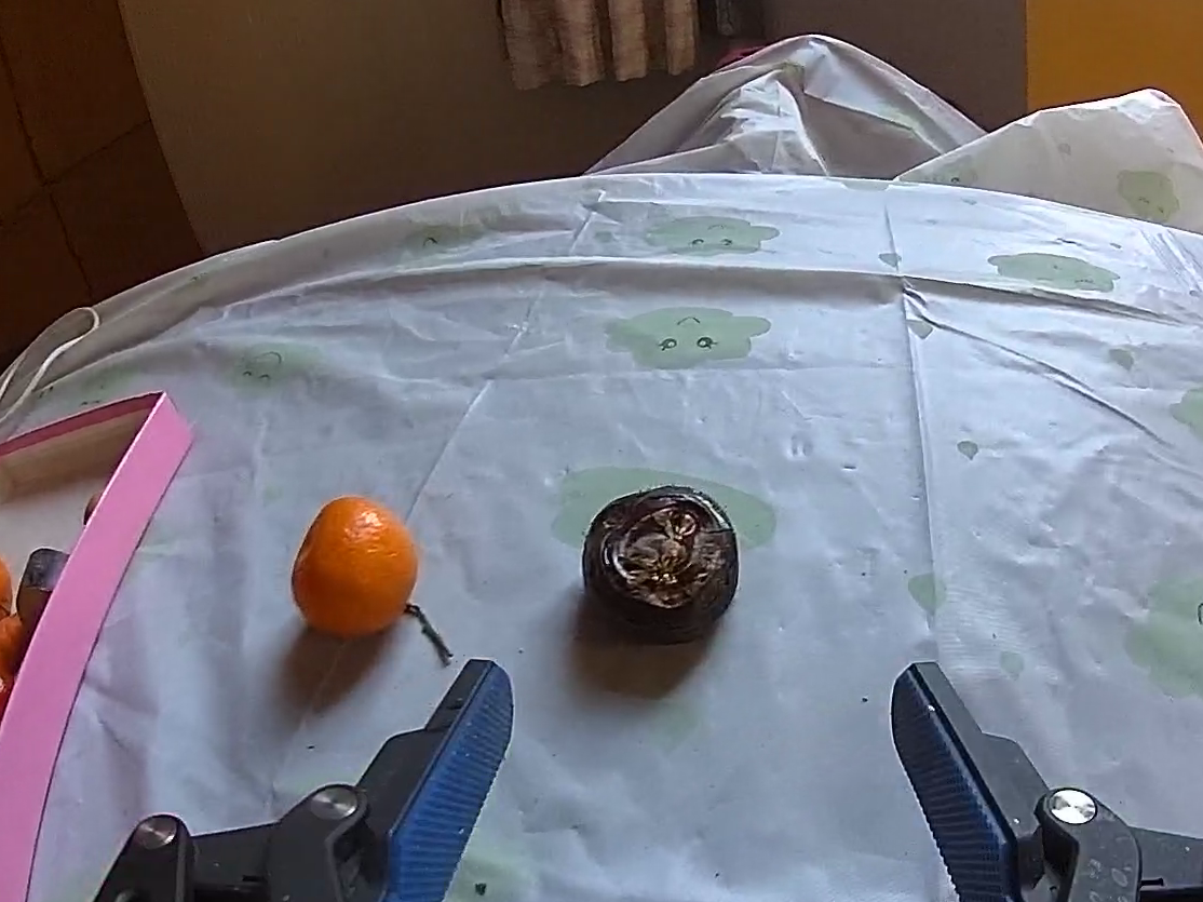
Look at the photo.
Prompt: Tell me how wide the dark round fruit at <660, 550> is. I need it in m.
Response: around 0.042 metres

